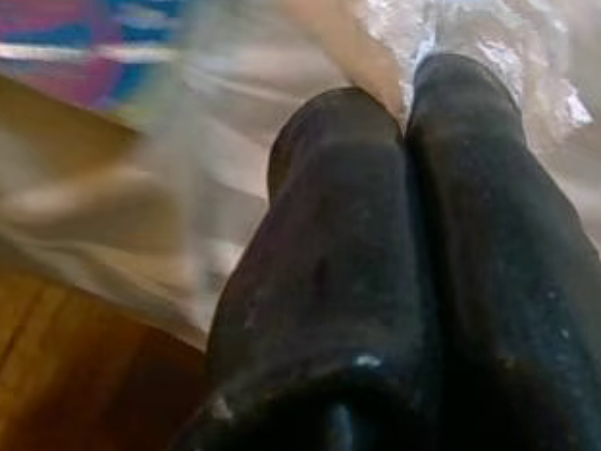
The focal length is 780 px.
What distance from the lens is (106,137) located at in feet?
0.867

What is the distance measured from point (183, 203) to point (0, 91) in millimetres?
71

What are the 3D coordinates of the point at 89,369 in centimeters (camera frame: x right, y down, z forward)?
(-18.1, 12.3, 70.3)

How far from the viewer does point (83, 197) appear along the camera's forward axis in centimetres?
27.4

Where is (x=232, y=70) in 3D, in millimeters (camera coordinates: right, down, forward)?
(-23, -52, 259)

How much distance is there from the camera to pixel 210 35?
256mm

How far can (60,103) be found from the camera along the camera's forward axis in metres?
0.264

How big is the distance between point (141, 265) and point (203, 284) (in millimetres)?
23

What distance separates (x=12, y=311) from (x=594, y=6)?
1.915 ft

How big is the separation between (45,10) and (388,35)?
196 mm

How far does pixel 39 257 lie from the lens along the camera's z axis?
0.298 metres

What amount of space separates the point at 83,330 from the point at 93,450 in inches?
4.01

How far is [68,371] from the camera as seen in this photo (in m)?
0.704

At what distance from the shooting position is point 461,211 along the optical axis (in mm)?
62

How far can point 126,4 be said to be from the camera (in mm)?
255

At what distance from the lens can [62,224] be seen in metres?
0.283

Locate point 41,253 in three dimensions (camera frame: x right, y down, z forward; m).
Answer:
(-0.095, 0.010, 0.297)

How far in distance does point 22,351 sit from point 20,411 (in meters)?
0.050
